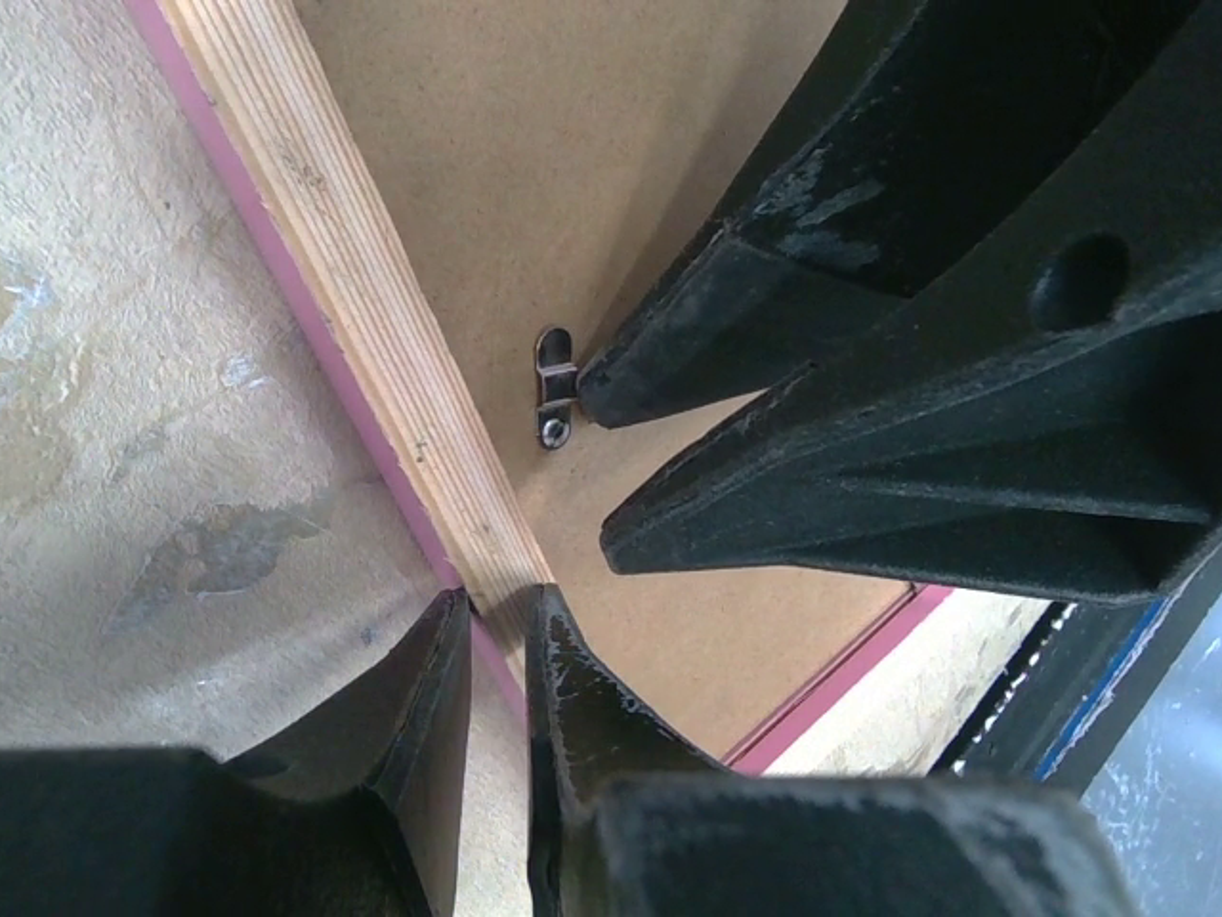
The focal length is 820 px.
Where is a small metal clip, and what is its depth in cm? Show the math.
Pixel: (552, 354)
Endpoints: (556, 327), (556, 447)
Span in pixels = 447 − 327 = 120 px
Physical span ≈ 2.3 cm
Depth = focal length × physical span ÷ span in pixels = 820 × 2.3 ÷ 120 = 15.7 cm
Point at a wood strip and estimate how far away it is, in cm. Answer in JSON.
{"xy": [243, 39], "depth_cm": 10.2}
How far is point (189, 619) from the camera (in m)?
0.137
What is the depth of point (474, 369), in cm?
14.2
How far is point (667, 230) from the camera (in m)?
0.155
